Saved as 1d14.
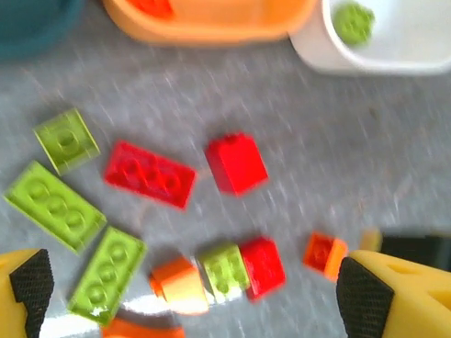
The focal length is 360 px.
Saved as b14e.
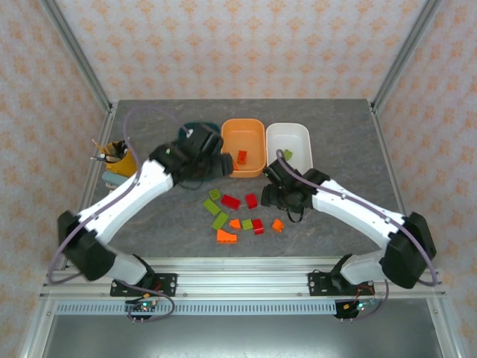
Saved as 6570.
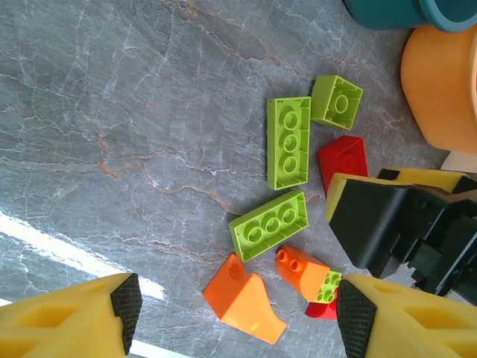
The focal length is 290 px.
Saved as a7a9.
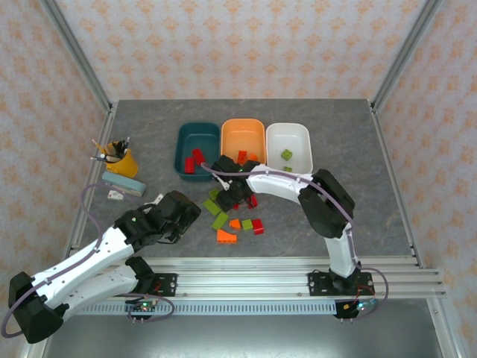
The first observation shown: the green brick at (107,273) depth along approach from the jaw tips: 12 cm
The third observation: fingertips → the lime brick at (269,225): 13 cm
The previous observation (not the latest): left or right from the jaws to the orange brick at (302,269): right
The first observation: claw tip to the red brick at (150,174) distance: 18 cm
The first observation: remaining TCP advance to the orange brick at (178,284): 11 cm
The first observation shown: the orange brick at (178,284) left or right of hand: left
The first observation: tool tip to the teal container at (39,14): 23 cm
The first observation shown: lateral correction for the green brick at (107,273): 6 cm left
